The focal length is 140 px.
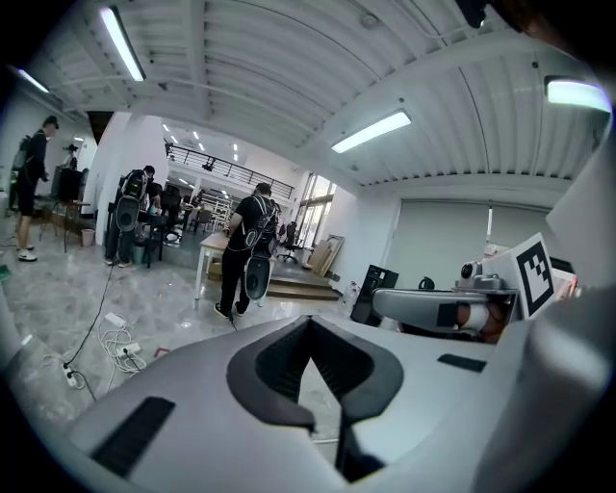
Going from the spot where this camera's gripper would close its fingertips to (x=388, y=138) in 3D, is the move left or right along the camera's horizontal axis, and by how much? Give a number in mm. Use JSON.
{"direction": "right", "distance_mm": 1158}

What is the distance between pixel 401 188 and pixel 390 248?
1.29 m

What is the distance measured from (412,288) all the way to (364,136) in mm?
2601

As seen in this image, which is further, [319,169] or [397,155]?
[319,169]

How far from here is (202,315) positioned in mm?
1370

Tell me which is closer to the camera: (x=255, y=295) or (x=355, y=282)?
(x=255, y=295)

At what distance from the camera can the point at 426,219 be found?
230.6 centimetres

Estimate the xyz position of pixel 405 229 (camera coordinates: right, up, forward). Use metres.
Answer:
(2.012, 0.320, 2.638)

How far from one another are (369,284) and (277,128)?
3.15m

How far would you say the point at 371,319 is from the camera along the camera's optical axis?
220.8 cm

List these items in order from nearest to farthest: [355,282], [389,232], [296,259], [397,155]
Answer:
[397,155], [389,232], [355,282], [296,259]

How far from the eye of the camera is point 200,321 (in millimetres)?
1268

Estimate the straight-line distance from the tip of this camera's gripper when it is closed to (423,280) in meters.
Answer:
1.99

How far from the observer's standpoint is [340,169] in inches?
123.19

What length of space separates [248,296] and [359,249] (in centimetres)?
273.8

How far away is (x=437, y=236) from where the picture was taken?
209.9cm

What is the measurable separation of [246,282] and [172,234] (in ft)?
9.94

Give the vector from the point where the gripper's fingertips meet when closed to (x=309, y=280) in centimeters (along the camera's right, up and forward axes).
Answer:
(4.2, -77.9, 323.8)

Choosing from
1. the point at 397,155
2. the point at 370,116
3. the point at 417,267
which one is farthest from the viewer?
the point at 417,267

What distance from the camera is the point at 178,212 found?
2.46 meters

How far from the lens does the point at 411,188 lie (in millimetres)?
2398

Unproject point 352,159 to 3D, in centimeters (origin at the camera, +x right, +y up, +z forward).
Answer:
(89.2, 169.1, 254.8)

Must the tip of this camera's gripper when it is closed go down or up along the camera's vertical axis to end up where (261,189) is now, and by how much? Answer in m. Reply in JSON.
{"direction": "up", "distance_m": 0.703}

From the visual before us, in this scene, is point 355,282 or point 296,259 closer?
point 355,282

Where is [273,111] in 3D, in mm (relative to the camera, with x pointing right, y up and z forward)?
(-457, 1835, 1542)

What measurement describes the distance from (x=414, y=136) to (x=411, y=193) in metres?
1.30

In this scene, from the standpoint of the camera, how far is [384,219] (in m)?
2.92
